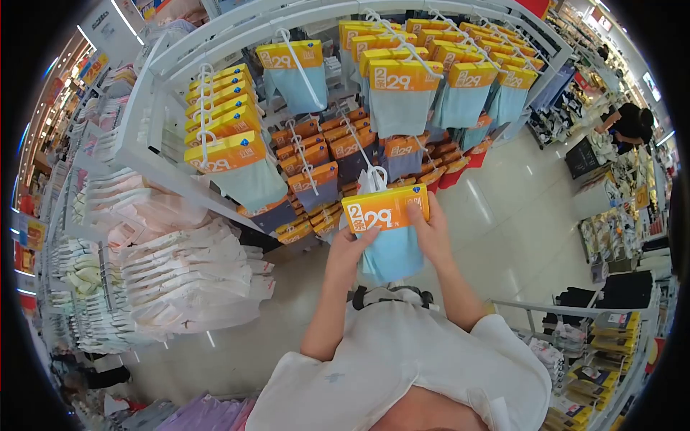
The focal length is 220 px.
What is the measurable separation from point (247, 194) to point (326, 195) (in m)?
0.28

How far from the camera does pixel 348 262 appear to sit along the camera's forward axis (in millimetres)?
373

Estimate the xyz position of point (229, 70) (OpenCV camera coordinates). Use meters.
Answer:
(-0.246, -0.313, 0.320)

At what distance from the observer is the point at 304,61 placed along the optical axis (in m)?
0.37

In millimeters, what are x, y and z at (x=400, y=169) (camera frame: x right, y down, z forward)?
(163, -176, 696)

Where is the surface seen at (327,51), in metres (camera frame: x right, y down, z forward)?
(-0.063, -0.476, 0.472)

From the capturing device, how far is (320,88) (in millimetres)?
439

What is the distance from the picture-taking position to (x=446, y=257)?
1.136 feet

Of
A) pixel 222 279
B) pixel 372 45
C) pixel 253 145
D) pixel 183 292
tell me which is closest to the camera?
pixel 253 145

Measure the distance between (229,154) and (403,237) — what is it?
0.32 m

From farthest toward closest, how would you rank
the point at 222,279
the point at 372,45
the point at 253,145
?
the point at 222,279
the point at 372,45
the point at 253,145

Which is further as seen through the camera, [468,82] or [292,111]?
[292,111]

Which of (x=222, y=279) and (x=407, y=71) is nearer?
(x=407, y=71)

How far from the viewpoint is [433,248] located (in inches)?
13.53

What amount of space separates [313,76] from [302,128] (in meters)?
0.20

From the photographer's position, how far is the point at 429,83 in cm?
34.5

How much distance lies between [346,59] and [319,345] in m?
0.62

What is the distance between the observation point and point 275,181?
0.41 m

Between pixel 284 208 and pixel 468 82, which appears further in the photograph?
pixel 284 208

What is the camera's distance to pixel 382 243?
372mm

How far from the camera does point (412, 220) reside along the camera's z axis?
0.34m

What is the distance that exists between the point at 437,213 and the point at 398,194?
0.241ft

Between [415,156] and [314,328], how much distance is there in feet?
1.88
